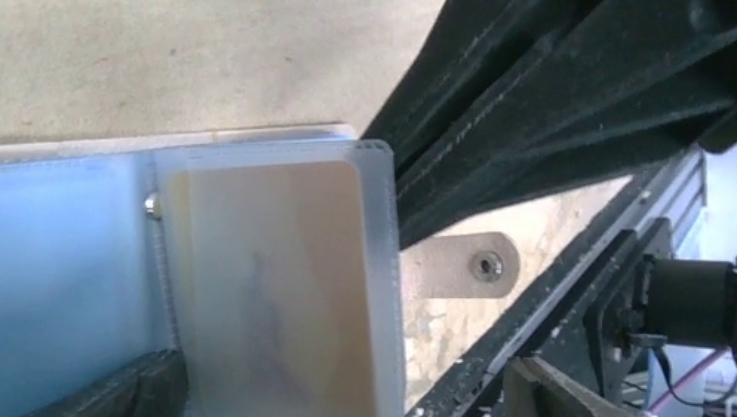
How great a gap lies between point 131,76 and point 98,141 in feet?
0.058

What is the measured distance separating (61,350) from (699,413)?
75.7 centimetres

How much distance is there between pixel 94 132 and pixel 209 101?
3.4 centimetres

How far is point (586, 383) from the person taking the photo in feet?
1.293

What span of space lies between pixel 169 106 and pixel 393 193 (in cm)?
7.3

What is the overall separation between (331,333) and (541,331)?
259 mm

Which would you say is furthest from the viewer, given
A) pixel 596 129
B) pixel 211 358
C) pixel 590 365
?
pixel 590 365

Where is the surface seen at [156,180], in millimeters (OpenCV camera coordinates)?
(-47, -6, 144)

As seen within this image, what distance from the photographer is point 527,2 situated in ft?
0.325

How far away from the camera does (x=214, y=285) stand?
137 millimetres

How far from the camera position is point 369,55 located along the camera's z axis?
22.2 centimetres

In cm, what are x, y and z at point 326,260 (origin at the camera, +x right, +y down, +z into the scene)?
(-0.8, 1.0, 11.6)

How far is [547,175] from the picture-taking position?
13.6 cm

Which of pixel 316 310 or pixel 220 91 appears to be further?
pixel 220 91

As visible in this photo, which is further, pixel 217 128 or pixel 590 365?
pixel 590 365

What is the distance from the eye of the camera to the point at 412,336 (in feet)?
0.801

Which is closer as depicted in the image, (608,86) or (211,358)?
(608,86)

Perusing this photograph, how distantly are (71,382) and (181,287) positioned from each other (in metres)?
0.030

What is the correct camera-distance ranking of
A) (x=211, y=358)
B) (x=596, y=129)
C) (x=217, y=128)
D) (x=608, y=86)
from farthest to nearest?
(x=217, y=128), (x=211, y=358), (x=596, y=129), (x=608, y=86)

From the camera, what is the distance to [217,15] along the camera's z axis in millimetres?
169

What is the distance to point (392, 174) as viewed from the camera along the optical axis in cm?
10.9

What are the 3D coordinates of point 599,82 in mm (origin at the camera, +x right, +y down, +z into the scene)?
(34, -18, 96)

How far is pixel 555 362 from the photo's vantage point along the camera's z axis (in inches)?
14.01
